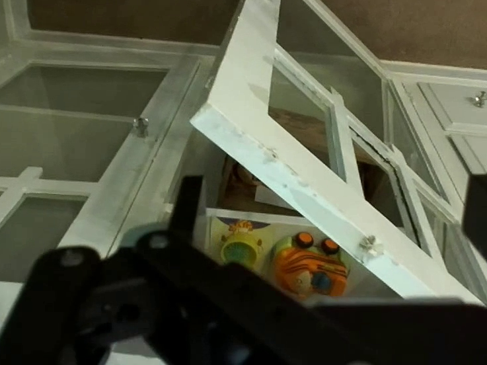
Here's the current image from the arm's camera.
**Does the orange toy located at (310, 268) fit in 6cm of space side to side?**
No

**Where along the depth axis is the orange toy located at (310, 268), counting from the camera?**
Approximately 73.3cm.

